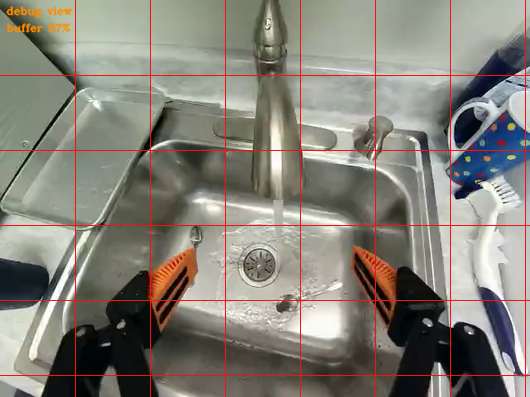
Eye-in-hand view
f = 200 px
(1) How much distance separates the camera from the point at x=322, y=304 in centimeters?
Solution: 47.2cm
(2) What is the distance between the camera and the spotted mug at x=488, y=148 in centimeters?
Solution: 27.4cm
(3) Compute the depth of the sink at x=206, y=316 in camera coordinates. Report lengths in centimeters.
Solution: 48.0cm
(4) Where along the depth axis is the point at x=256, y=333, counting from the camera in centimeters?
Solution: 45.8cm
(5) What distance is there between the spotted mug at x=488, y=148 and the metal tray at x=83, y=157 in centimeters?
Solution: 72.3cm
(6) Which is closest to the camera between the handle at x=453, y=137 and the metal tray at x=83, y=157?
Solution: The handle
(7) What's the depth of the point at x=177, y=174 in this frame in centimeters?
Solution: 47.9cm
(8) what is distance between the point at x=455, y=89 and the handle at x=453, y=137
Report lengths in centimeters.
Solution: 9.5cm
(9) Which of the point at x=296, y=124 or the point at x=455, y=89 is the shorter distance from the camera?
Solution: The point at x=296, y=124
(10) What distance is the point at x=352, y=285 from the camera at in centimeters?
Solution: 46.6cm
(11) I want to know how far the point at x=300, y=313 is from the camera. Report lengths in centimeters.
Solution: 46.8cm
